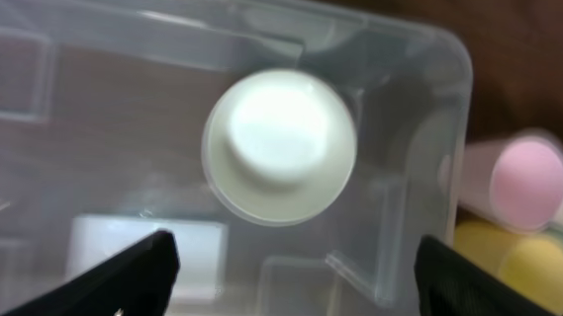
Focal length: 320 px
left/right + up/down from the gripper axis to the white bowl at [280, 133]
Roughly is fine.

1 cm left / 4 cm down

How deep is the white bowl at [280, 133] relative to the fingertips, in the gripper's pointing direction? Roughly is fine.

20 cm

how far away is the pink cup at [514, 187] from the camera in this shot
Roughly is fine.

27 cm

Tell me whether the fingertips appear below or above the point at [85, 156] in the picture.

below

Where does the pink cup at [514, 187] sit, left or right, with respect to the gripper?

right

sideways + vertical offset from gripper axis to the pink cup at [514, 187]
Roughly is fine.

18 cm right / 7 cm down

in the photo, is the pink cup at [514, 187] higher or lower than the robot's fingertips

higher

